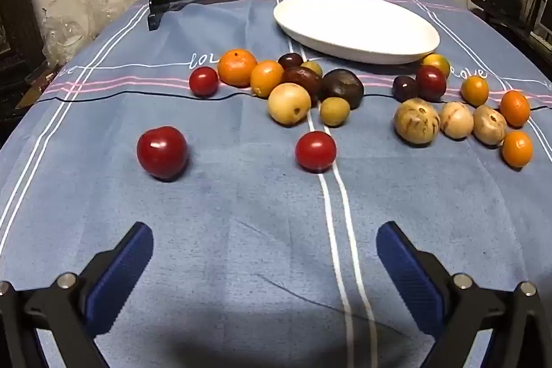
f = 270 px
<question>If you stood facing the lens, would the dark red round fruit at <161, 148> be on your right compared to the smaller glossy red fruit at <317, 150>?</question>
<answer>yes</answer>
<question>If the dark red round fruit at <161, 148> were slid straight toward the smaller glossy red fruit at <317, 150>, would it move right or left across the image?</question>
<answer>right</answer>
